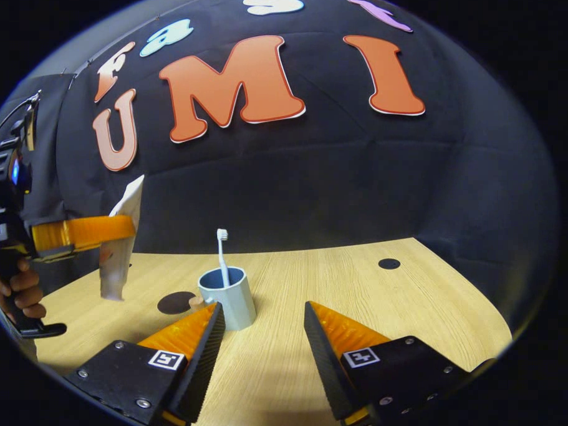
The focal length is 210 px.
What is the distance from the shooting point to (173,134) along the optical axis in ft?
1.529

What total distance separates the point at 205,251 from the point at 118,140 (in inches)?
22.75

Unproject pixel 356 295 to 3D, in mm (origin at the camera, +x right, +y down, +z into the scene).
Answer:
(144, 176, 334)

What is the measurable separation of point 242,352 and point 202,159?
1.667ft

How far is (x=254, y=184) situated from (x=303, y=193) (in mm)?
129

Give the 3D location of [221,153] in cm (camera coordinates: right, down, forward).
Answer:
(-15.9, -17.8, 47.8)

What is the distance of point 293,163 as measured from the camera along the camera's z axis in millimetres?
468

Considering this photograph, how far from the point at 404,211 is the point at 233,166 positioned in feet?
1.575

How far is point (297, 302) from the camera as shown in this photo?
1.124ft

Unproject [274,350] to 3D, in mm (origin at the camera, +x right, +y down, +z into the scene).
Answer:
(-7, 227, 226)

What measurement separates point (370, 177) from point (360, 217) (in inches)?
4.91

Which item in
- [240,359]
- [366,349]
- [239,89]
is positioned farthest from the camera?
[239,89]

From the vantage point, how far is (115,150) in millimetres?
508

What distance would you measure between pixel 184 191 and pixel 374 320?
23.35 inches

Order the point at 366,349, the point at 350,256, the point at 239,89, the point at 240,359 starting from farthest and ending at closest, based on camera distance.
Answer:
the point at 350,256, the point at 239,89, the point at 240,359, the point at 366,349

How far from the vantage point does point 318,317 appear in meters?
0.114

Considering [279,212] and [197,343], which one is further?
[279,212]

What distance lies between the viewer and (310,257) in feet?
1.703

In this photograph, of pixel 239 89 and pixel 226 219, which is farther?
pixel 226 219

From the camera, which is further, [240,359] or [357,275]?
[357,275]

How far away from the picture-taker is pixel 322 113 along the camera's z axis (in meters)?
0.406

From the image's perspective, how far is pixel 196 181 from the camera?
52.0 cm

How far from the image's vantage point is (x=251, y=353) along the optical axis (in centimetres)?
22.0
